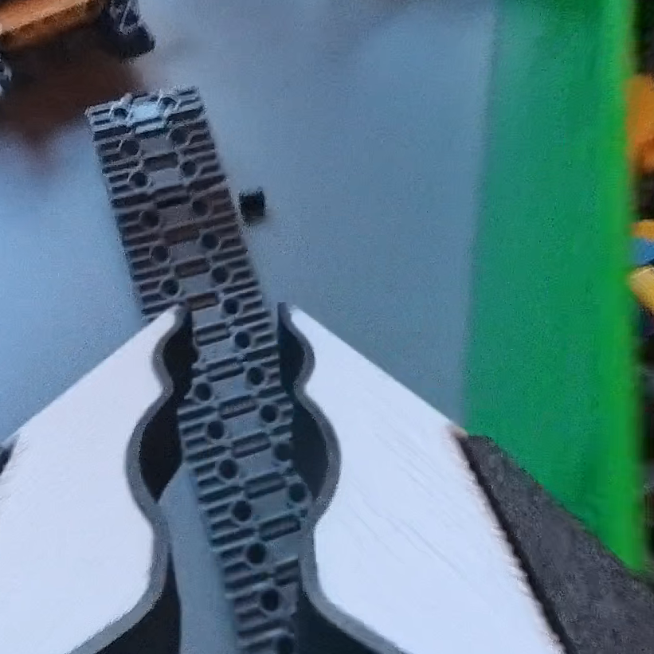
(1) How far away does pixel <183, 333> sit from the point where this was shot? Tell me briefly.
Solution: 0.124 metres from the camera.
(2) So how far away from us is pixel <29, 585> in this picture? Tell me briefly.
Solution: Somewhere near 0.067 metres.
(3) Is pixel <176, 275> more in the foreground than pixel <534, 488>? (Y/N)
Solution: N
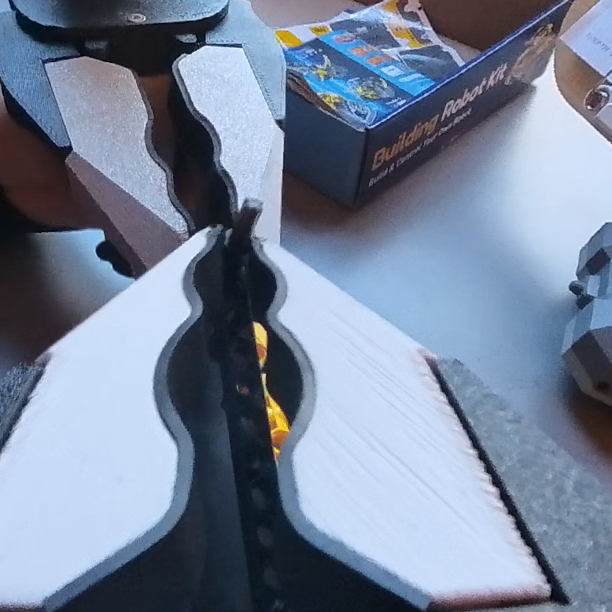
(4) How far away does the black studded beam at <245, 429> sit from the point where this was shot? Tell me briefly.
Solution: 0.119 metres from the camera.
(5) So how far away from us is pixel <589, 421> in this picture? Tell me briefly.
Solution: Somewhere near 0.294 metres.
(6) Is pixel <59, 414> more in the foreground than pixel <116, 307>? (Y/N)
Solution: Y
